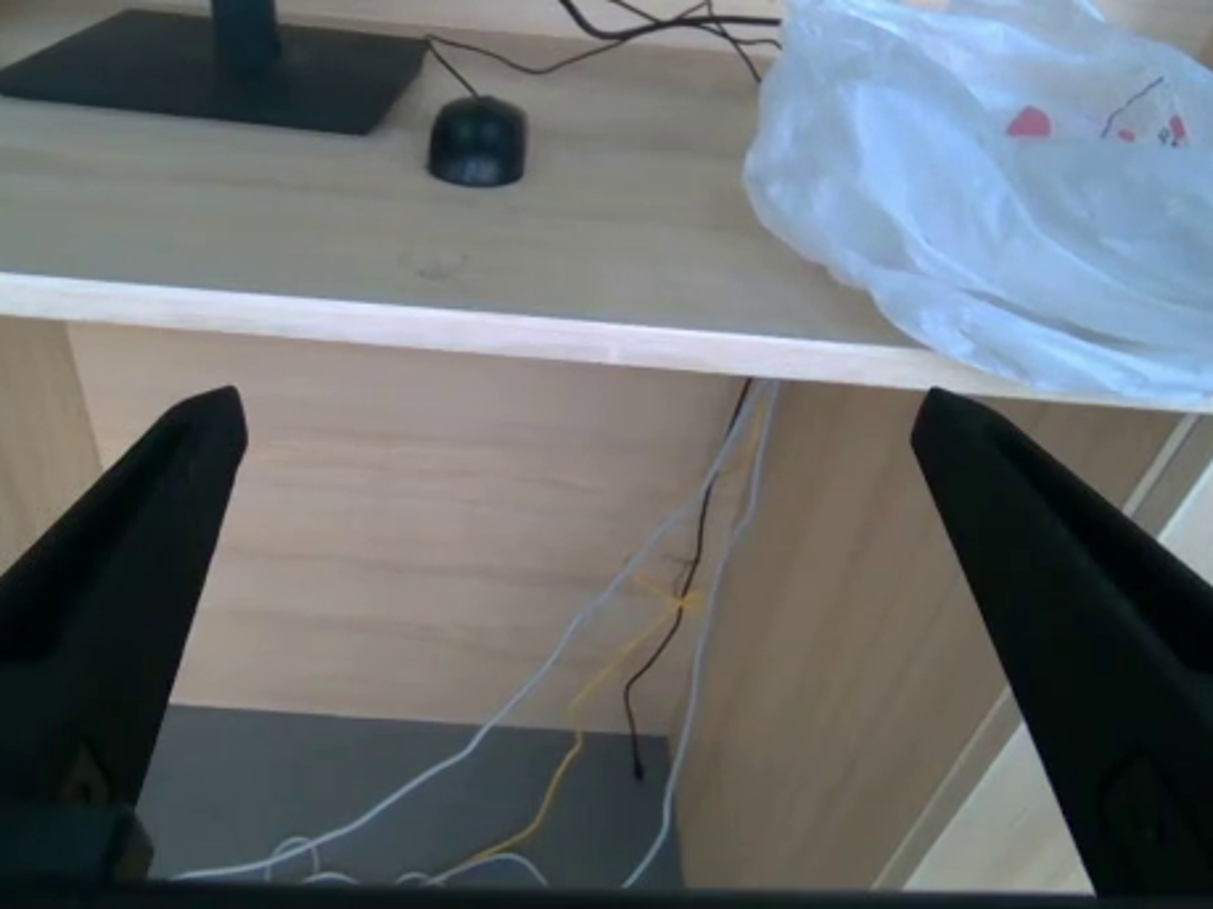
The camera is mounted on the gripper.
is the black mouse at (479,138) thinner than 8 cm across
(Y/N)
Y.

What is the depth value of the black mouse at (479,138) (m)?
Looks like 0.443 m.

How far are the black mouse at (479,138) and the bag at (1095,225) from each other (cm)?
Close to 27.8 cm.

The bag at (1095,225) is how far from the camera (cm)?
Roughly 27.4 cm.

